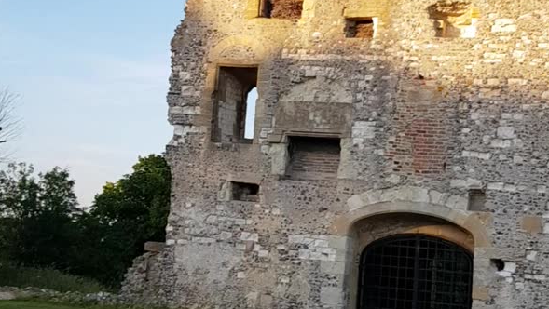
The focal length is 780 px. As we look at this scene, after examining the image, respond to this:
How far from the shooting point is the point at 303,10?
14.4 meters

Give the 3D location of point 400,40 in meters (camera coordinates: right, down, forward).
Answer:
(2.20, -2.00, 13.62)

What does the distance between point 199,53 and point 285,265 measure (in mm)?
4394

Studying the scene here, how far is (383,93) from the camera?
1349 cm

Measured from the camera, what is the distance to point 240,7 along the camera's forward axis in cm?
1482

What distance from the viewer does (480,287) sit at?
12.5 metres

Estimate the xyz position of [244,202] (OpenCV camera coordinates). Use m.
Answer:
(-0.54, 0.87, 14.14)

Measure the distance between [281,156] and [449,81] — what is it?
3.24 metres

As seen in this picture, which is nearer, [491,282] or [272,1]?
[491,282]

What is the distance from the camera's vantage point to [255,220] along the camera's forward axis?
14.0 metres

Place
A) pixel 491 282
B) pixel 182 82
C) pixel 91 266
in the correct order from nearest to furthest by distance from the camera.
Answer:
pixel 491 282
pixel 182 82
pixel 91 266

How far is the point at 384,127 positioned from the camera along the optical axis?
13375 mm

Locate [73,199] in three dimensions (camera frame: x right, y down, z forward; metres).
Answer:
(-6.47, 1.45, 25.03)

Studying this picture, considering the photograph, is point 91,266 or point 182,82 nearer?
point 182,82

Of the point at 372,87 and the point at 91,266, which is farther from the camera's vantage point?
the point at 91,266

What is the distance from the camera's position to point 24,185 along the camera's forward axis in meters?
23.7

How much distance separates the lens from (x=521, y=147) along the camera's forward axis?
12.6 m

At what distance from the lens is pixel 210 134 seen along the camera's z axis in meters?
14.6

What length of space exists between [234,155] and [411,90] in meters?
3.46

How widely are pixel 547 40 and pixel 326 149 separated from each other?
4.23 m

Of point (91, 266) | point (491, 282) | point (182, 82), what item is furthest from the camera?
point (91, 266)

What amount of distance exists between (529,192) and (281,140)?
4365mm

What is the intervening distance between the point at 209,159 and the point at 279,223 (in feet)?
6.20
